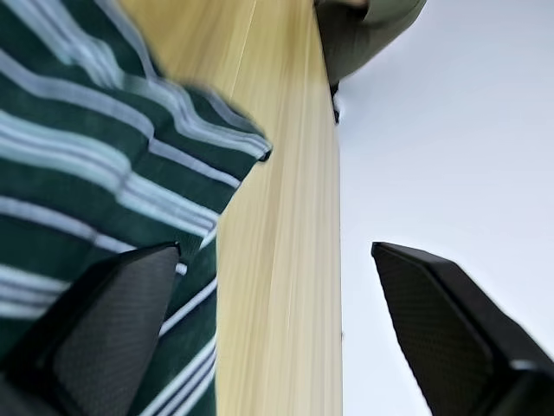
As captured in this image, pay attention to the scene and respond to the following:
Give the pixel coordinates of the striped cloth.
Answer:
[78, 156]

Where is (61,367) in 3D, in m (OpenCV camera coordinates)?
(-0.041, 0.027, 0.049)

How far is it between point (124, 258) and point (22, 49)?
8.9 centimetres

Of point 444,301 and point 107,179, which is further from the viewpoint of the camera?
point 107,179

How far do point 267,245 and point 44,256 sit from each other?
0.203 meters

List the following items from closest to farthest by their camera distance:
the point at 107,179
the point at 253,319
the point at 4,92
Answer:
the point at 4,92, the point at 107,179, the point at 253,319

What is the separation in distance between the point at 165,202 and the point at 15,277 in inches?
2.87

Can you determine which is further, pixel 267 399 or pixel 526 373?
pixel 267 399

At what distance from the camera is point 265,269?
0.270 meters

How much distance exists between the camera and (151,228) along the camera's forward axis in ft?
0.429

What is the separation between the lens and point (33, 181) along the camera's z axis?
0.091 metres

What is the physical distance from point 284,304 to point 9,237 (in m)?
0.267

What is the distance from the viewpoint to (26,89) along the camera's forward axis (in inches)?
3.59

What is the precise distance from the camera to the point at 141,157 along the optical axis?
0.447 ft

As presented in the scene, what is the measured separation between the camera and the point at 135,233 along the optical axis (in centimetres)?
11.9

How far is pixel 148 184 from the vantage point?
0.450ft

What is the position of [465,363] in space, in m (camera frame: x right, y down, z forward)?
(0.040, 0.030, 0.056)

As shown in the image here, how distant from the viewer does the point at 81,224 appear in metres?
0.105
